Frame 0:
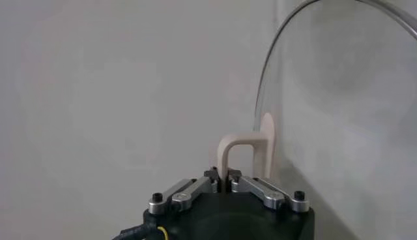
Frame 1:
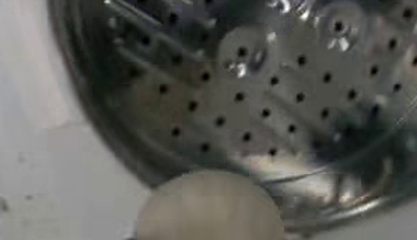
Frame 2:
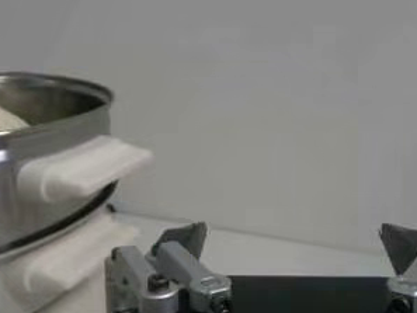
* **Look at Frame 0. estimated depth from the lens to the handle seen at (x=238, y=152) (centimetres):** 63.4
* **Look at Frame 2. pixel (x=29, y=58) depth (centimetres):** 69.3
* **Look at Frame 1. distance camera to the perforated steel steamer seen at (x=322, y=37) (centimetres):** 33.8
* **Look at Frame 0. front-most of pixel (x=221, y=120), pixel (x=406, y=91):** pixel (x=406, y=91)
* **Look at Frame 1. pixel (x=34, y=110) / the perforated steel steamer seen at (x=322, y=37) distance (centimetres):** 20.5
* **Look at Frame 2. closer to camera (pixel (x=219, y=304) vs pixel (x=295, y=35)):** pixel (x=219, y=304)
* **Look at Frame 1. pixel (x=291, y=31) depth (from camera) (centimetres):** 33.3
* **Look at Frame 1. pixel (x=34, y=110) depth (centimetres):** 27.2
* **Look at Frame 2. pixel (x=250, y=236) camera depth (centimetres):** 64.0
